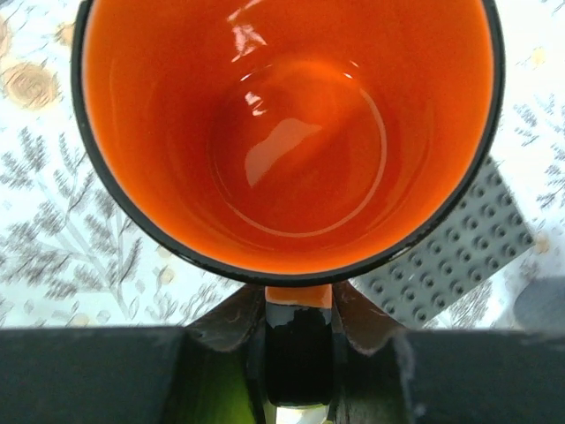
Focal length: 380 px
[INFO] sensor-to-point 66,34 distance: 0.230 metres
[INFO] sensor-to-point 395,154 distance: 0.123 metres
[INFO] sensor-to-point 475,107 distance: 0.078 metres
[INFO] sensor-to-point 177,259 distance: 0.234 metres
